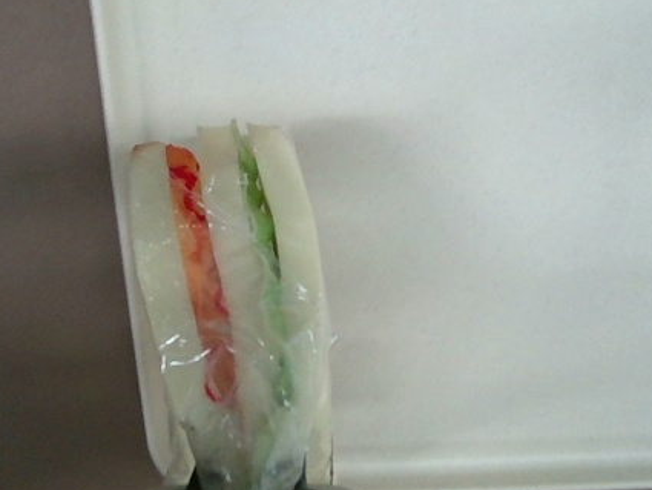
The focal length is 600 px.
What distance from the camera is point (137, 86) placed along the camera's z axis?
0.22 m

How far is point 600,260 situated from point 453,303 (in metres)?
0.06

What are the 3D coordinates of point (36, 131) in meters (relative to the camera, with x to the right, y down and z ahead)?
(-0.110, -0.043, 0.226)

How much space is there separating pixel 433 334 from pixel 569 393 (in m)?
0.07

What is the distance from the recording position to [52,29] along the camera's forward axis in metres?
0.21

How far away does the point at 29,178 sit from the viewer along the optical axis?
23.1 centimetres

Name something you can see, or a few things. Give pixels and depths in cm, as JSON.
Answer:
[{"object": "sandwich", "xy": [233, 306], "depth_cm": 14.9}, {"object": "tray", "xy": [531, 154], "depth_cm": 23.0}]

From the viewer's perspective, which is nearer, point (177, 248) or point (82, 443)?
point (177, 248)

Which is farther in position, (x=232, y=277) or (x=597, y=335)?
(x=597, y=335)

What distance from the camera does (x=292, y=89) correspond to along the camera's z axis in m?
0.22

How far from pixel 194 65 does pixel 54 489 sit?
7.85 inches

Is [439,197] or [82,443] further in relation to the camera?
[82,443]

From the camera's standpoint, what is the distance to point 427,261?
24.2 cm

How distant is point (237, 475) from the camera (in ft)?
0.43

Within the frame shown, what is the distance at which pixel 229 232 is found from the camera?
160mm

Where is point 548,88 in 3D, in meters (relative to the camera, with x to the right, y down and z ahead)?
(0.085, -0.060, 0.222)

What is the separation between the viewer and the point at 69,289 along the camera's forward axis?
0.804ft

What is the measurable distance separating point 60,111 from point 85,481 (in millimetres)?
165
